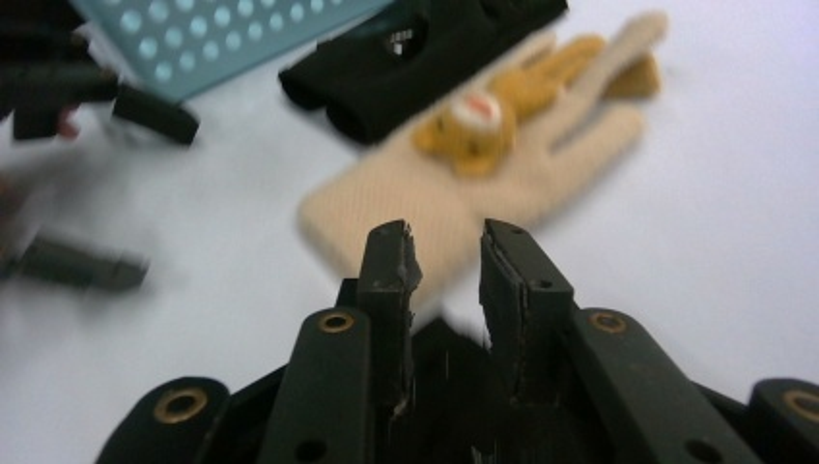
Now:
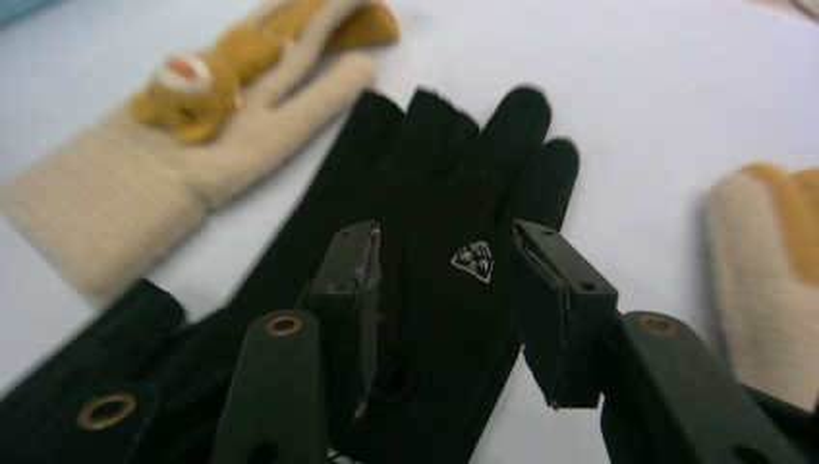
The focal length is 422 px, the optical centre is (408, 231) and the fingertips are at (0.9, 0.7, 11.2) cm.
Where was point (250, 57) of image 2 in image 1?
[526, 99]
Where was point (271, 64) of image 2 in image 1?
[543, 108]
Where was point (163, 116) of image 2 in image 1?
[444, 148]
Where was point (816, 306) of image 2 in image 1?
out of view
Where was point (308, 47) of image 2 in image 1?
[585, 94]
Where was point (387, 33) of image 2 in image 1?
[653, 88]
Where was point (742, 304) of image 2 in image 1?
out of view
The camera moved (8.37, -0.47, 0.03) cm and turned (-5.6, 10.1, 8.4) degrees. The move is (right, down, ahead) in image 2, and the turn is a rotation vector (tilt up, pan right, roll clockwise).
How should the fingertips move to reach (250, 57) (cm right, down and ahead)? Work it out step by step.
In image 1: (526, 99)
Lens distortion: small
Without the rotation = (526, 99) rotated by (5.6, -10.1, -8.4) degrees = (428, 46)
Parallax in x = 428 − 250 = 178 px
Pixels from centre = 428 − 408 = 20 px
Depth = (focal length × move right − pixels from centre × move ahead) ÷ parallax = (422 × 8.37 − 20 × 0.03) ÷ 178 = (3532.14 − 0.6) ÷ 178 = 3531.54 ÷ 178 = 19.8 cm
Right of the camera ≈ -7.5 cm
Down from the camera ≈ -8.3 cm
Offset = (right, down, depth) − fingertips = (-7.5, -8.3, 19.8) − (0.9, 0.7, 11.2) = (-8.4, -9.0, 8.6) cm
If I closed now, would that point be between the fingertips? no
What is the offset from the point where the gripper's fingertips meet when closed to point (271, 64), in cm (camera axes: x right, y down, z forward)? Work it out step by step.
In image 1: (543, 108)
Lens distortion: small
Without the rotation = (543, 108) rotated by (5.6, -10.1, -8.4) degrees = (446, 54)
Parallax in x = 446 − 271 = 175 px
Pixels from centre = 446 − 408 = 38 px
Depth = (focal length × move right − pixels from centre × move ahead) ÷ parallax = (422 × 8.37 − 38 × 0.03) ÷ 175 = (3532.14 − 1.14) ÷ 175 = 3531 ÷ 175 = 20.2 cm
Right of the camera = (x − centre x) × depth ÷ focal length = (271 − 408) × 20.2 ÷ 422 = -6.6 cm
Down from the camera = (y − centre y) × depth ÷ focal length = (64 − 231) × 20.2 ÷ 422 = -8.0 cm
Offset = (right, down, depth) − fingertips = (-6.6, -8.0, 20.2) − (0.9, 0.7, 11.2) = (-7.5, -8.7, 9.0) cm
If I closed now, would that point be between the fingertips? no
